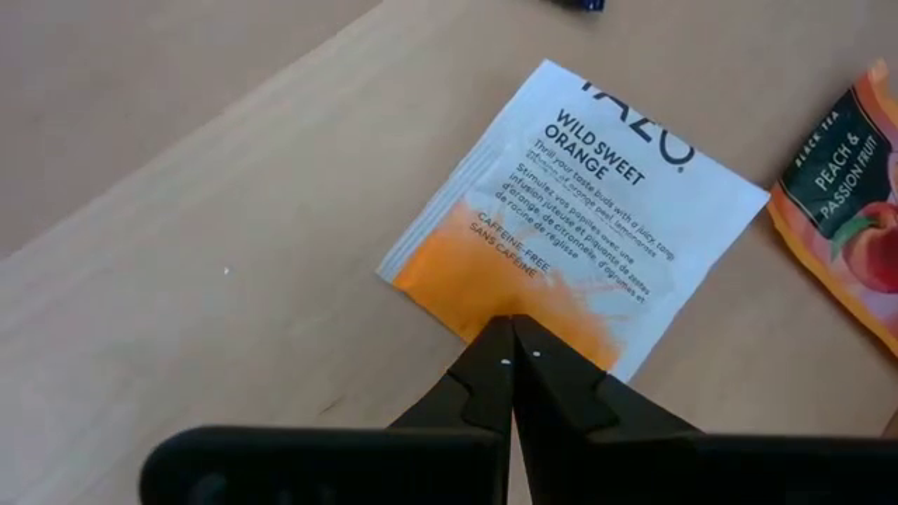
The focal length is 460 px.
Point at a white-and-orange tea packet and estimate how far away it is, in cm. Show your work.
Location: (575, 209)
Endpoints: (468, 154), (675, 313)
Span in the image = √((675 - 468)² + (313 - 154)²) = 261 px
Real span ≈ 6.4 cm
Distance = focal length × real span / span in the image = 460 × 6.4 / 261 = 11.3 cm
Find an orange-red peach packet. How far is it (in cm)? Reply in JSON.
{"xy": [849, 209], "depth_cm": 13.1}
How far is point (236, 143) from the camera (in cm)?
10.2
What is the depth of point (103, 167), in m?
0.096
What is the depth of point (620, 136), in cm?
11.0
